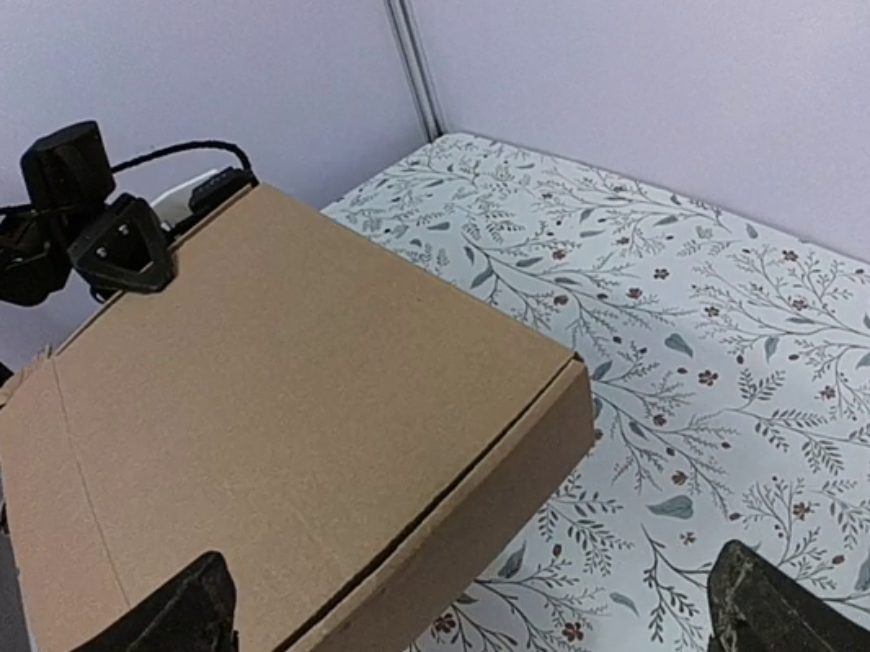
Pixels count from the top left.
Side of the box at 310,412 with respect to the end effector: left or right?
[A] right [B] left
[B] left
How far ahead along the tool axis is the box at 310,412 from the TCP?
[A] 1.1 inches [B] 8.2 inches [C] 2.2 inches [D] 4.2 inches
[D] 4.2 inches
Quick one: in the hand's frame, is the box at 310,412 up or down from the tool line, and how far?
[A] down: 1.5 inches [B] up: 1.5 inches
[A] down: 1.5 inches
